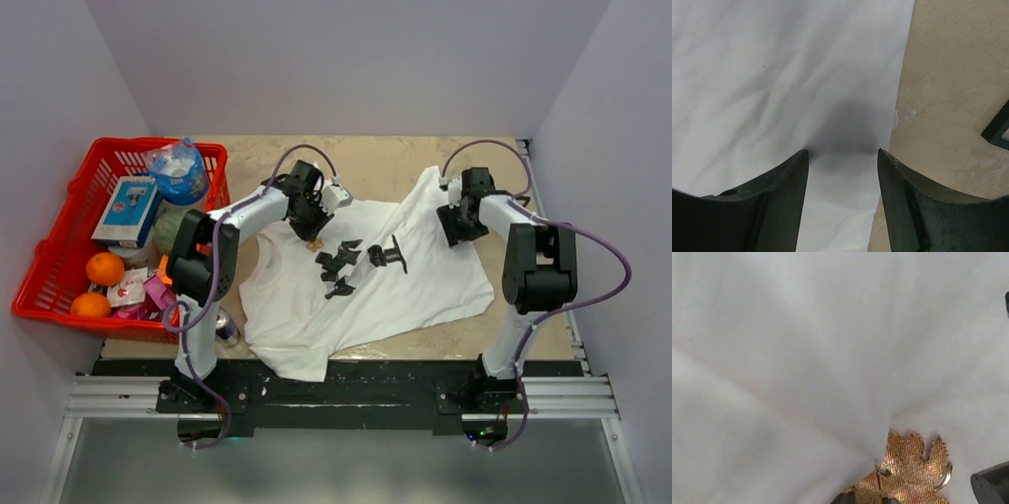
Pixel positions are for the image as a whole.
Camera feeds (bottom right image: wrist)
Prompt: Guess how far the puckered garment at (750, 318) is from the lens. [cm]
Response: 13.0 cm

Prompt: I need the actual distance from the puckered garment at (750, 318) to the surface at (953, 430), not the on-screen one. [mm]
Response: 74 mm

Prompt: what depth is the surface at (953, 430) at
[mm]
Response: 145 mm

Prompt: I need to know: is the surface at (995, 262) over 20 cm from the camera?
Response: No

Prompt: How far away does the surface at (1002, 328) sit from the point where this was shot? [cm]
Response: 13.5 cm

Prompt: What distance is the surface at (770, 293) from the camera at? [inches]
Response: 5.3 in

